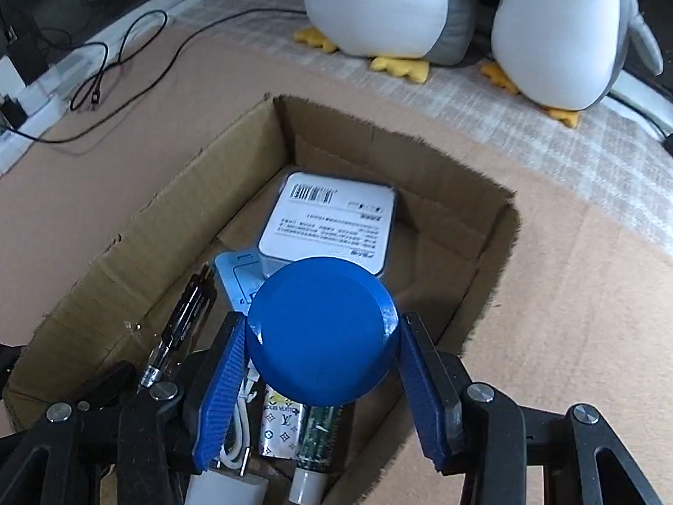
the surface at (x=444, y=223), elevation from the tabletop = 0.02 m
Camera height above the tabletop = 0.20 m
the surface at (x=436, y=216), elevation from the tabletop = 0.02 m
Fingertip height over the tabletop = 0.08 m
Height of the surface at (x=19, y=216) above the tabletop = 0.00 m
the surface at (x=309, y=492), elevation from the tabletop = 0.02 m
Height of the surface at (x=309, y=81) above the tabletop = 0.00 m
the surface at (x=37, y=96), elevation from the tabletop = 0.04 m
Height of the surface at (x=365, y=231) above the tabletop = 0.04 m
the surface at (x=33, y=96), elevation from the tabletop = 0.05 m
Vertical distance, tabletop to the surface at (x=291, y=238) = 0.04 m
